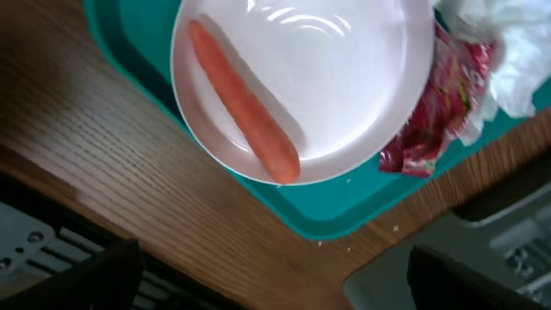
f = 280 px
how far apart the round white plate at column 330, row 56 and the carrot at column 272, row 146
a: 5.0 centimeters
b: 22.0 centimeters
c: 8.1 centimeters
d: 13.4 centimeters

c

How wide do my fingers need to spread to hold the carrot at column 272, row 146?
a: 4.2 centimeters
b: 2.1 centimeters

b

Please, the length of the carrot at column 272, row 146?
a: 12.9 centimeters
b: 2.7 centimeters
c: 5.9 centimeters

a

